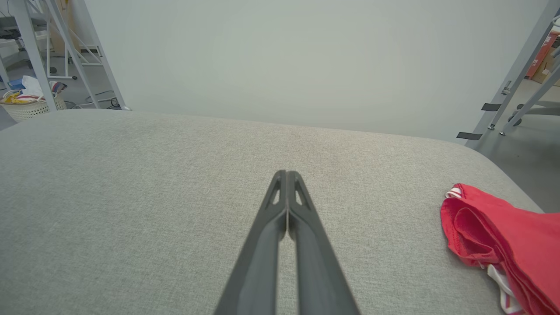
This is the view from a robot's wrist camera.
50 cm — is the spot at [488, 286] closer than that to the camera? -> Yes.
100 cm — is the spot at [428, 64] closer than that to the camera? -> Yes.
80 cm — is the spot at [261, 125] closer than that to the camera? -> Yes.
